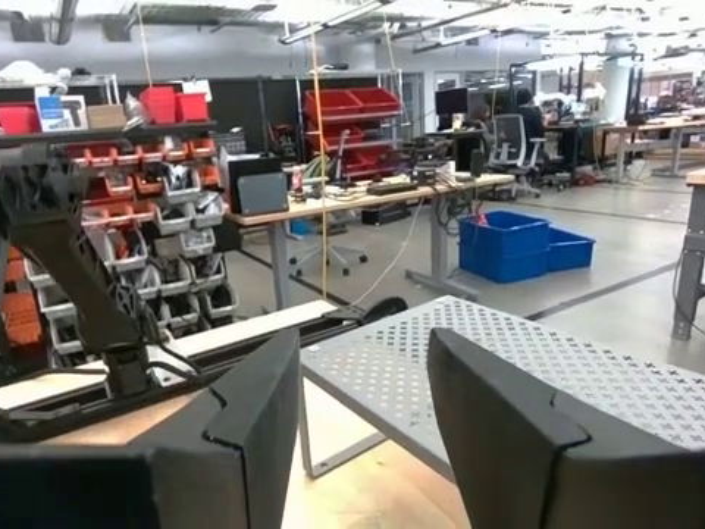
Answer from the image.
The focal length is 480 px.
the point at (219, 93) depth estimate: 464.5 centimetres.
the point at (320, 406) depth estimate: 59.0 centimetres.
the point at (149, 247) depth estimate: 208.9 centimetres.
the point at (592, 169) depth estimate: 575.5 centimetres.
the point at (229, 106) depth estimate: 470.9 centimetres.
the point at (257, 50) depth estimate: 513.1 centimetres.
